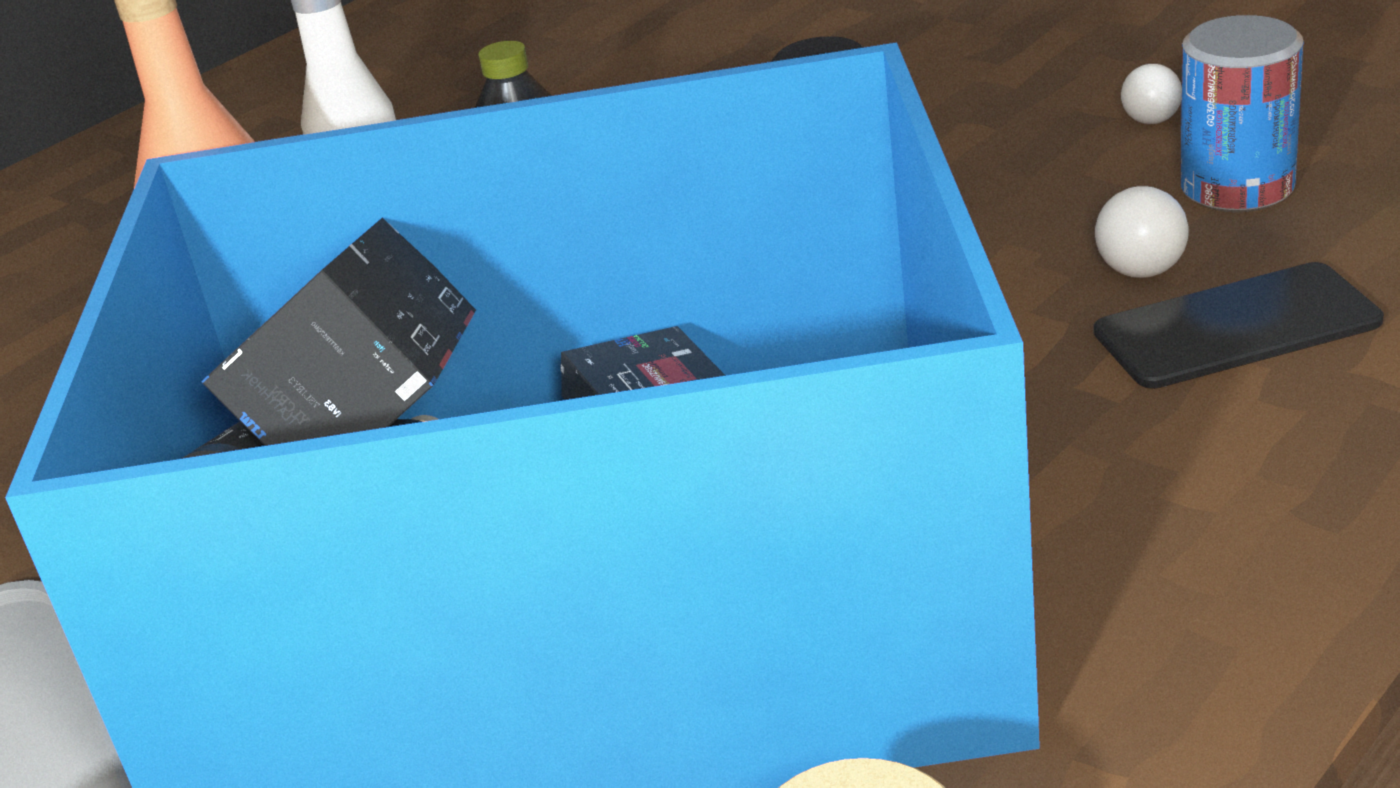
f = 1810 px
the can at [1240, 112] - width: 72mm
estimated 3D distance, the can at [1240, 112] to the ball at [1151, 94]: 142mm
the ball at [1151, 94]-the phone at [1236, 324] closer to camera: the phone
